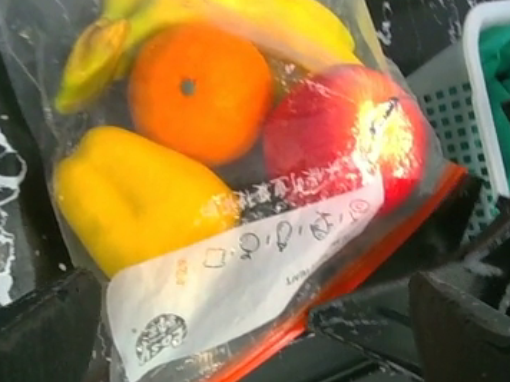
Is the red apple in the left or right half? right
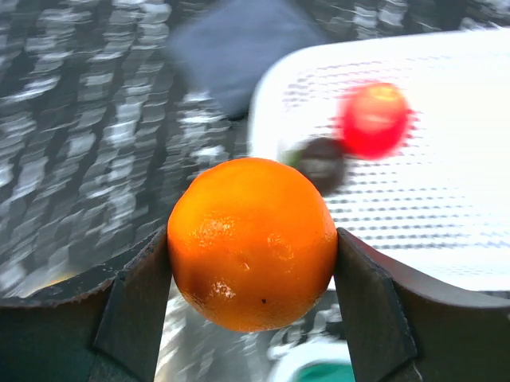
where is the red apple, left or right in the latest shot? right
